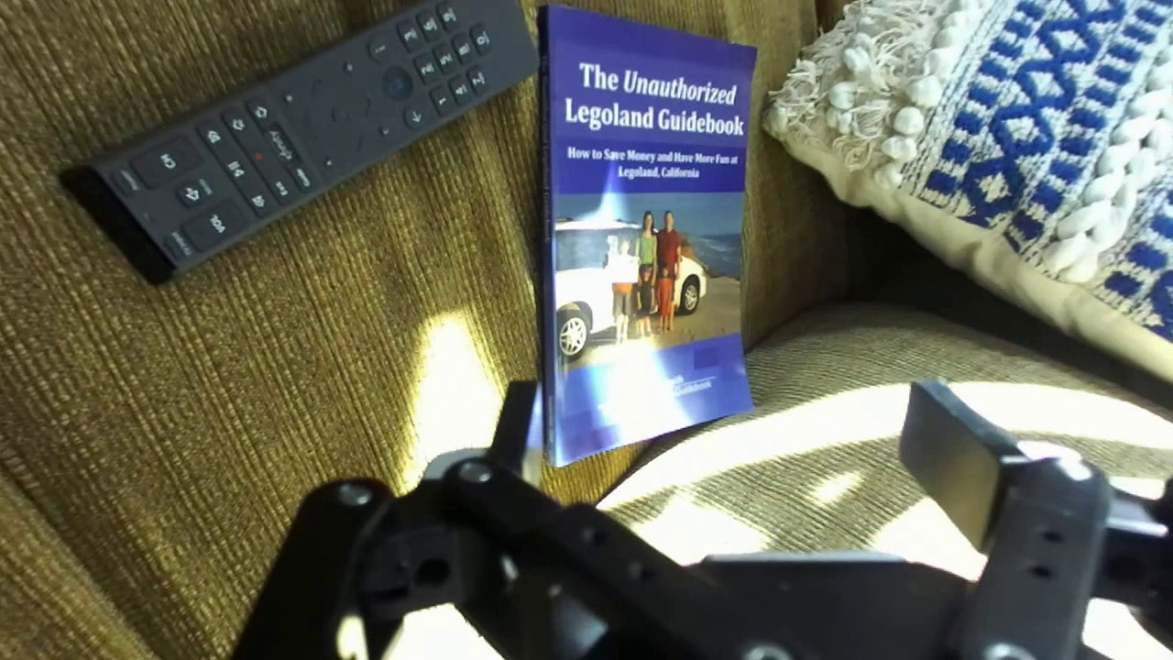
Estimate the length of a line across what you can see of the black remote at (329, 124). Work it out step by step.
Actual size ≈ 18.2 cm
Endpoints: (104, 231), (528, 30)
Apparent size = √((528 − 104)² + (231 − 30)²) = 469 px
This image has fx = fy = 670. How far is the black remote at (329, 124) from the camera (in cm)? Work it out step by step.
Depth = focal length × actual size / apparent size = 670 × 18.2 / 469 = 26.0 cm
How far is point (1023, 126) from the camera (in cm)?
41.3
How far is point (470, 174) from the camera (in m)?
0.31
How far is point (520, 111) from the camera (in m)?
0.33
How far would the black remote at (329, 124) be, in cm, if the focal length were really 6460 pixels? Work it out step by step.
Depth = focal length × actual size / apparent size = 6460 × 18.2 / 469 = 250.7 cm
